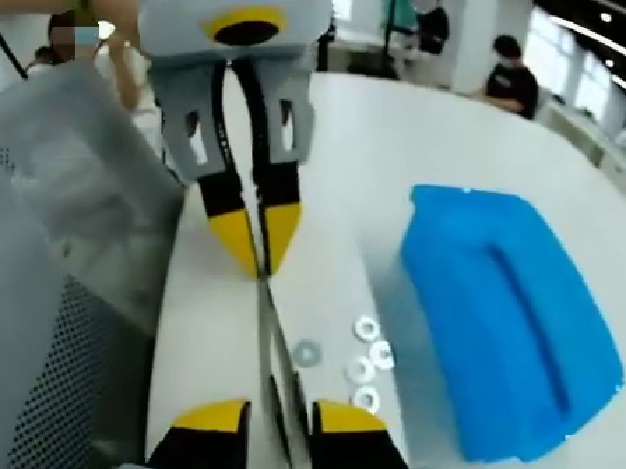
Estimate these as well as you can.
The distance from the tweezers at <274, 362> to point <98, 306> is 10.5 centimetres.
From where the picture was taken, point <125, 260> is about 16.3 centimetres away.
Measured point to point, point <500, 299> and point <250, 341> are 17.9 centimetres apart.
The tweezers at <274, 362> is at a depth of 14.2 centimetres.
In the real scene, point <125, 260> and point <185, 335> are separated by 6.8 centimetres, point to point.
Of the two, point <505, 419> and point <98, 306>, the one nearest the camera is point <505, 419>.
